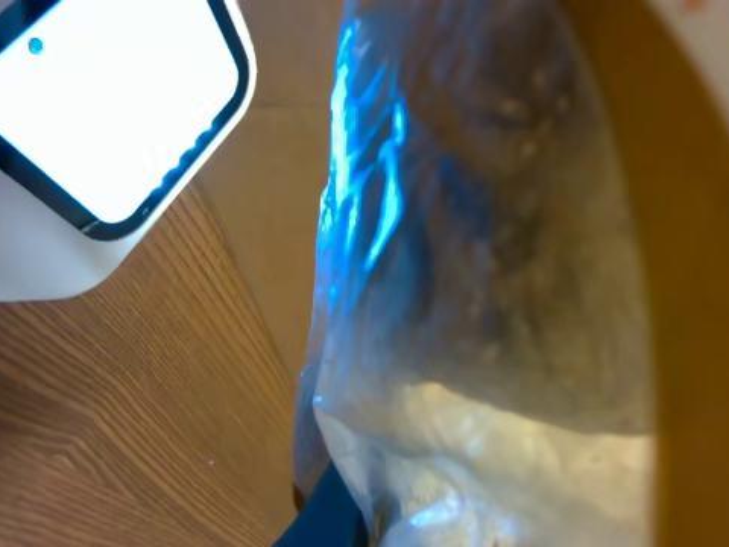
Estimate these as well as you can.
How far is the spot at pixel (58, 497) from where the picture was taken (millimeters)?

231 mm

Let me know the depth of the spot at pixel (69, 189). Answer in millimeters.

140 mm

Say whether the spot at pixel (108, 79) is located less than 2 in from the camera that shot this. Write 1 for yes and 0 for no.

0

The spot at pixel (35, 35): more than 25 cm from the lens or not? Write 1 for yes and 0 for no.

0

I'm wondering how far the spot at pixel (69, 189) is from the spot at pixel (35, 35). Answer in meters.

0.040 m

